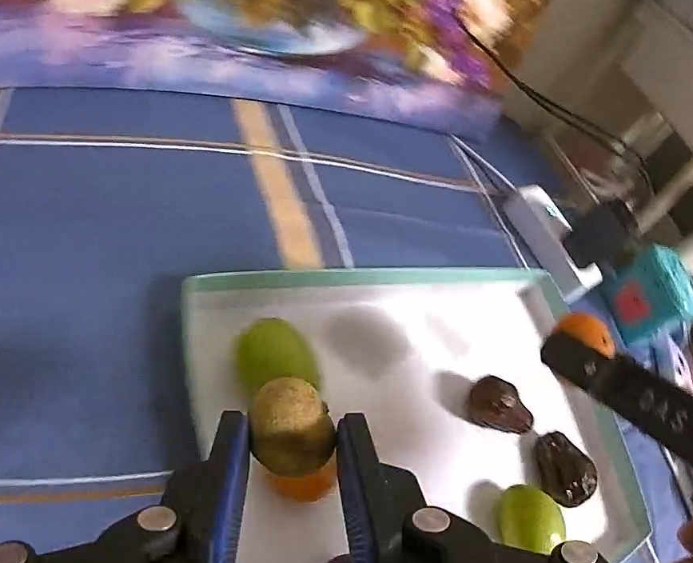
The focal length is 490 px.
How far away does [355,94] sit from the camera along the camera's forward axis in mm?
436

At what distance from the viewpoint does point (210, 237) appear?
291mm

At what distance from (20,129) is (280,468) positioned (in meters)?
0.304

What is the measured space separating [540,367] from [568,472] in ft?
0.321

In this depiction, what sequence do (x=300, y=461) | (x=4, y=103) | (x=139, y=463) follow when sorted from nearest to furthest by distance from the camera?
(x=300, y=461), (x=139, y=463), (x=4, y=103)

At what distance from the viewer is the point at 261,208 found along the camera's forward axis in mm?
323

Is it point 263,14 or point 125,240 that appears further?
point 263,14

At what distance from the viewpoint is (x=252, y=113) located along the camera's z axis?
0.389 metres

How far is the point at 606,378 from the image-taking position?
151 mm

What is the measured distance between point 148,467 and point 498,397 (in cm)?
20.1

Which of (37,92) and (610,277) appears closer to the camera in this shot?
(37,92)

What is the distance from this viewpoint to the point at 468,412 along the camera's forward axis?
0.991 ft

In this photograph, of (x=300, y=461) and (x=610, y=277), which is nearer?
(x=300, y=461)

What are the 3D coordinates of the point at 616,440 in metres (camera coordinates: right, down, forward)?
(0.210, 0.117, 0.322)

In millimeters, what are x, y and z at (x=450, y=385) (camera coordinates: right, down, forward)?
(68, 67, 309)

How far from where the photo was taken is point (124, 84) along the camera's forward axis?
0.340m

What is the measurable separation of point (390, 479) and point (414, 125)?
1.484 ft

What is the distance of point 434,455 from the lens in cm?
27.3

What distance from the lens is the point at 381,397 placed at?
0.281m

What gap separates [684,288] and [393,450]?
1.188ft

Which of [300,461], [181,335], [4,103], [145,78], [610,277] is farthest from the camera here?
[610,277]

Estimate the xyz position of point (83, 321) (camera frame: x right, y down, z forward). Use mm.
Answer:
(-135, 20, 227)

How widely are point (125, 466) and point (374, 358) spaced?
0.157 meters
